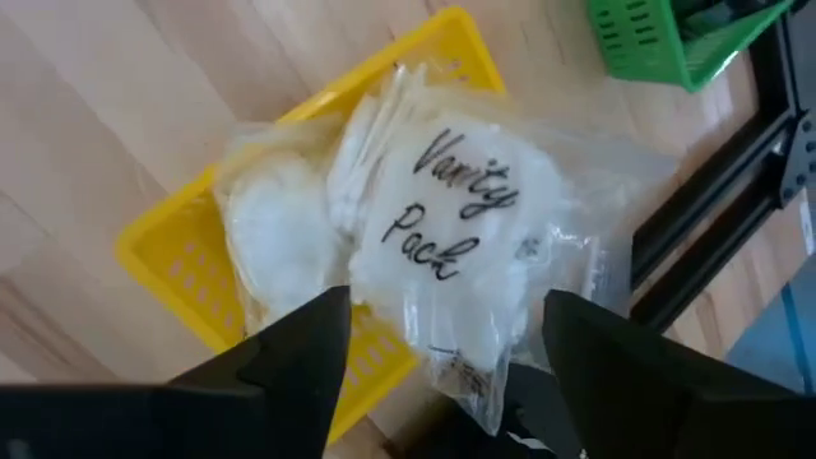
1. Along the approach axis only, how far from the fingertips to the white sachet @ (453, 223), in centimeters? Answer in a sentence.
Along the tool axis, the white sachet @ (453, 223) sits beyond the tool tip by 2.4 centimeters.
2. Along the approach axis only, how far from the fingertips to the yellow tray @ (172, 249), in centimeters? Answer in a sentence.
Along the tool axis, the yellow tray @ (172, 249) sits beyond the tool tip by 3.3 centimeters.
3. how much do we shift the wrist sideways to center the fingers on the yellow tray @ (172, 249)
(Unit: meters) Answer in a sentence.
The left/right gap between the gripper fingers and the yellow tray @ (172, 249) measures 0.091 meters to the left.
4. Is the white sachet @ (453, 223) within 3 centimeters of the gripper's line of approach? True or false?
True.
